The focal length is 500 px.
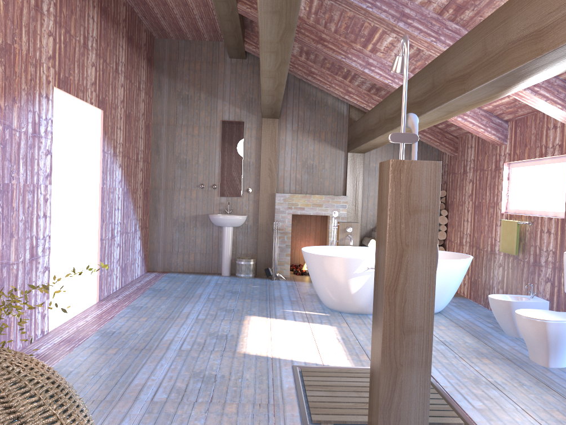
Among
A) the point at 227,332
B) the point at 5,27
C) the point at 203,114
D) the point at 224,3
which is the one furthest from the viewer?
the point at 203,114

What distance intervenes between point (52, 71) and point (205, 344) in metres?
2.67

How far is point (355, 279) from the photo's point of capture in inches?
208

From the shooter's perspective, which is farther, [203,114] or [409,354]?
[203,114]

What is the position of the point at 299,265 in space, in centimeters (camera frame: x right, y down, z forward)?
(29, 94, 881)

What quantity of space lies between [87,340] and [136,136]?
3.48m

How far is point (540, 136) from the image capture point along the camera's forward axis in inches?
196

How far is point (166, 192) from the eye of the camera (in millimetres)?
7829

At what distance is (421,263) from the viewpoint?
2468mm

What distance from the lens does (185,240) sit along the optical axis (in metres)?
7.86

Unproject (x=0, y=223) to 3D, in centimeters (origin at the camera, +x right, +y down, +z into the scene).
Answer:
(-201, 8, 355)

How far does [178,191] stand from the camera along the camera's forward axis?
7.84 metres

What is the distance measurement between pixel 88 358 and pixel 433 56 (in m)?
4.15

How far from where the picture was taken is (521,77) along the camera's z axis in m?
2.75

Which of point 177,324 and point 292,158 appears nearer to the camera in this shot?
point 177,324

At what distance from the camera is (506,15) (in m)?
2.70

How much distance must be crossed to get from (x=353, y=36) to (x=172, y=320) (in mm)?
3558

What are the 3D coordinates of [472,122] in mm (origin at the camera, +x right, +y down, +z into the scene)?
(2165, -1031, 5678)

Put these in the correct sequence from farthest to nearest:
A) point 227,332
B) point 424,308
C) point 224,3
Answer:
point 224,3 → point 227,332 → point 424,308

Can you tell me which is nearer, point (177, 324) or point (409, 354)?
point (409, 354)

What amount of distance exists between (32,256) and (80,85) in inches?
71.8

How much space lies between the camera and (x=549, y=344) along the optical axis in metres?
3.88

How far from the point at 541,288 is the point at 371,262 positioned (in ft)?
5.42
